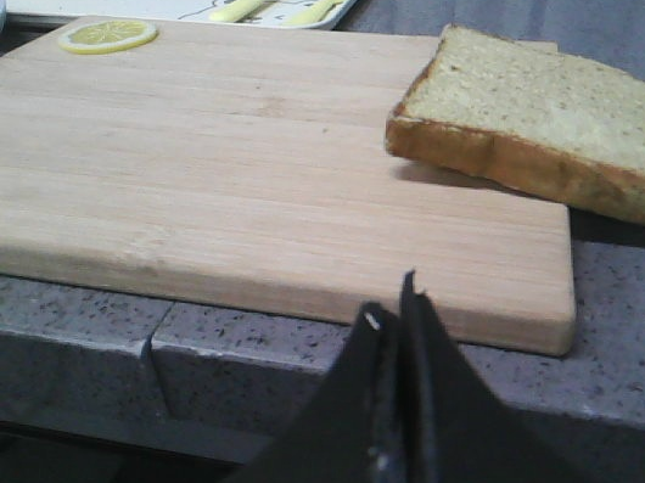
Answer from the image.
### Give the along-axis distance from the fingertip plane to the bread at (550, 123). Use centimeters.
13.8 cm.

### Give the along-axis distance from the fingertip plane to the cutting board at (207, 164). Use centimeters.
14.4 cm.

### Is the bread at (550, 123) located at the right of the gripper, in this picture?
Yes.

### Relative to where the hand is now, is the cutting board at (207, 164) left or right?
Left.

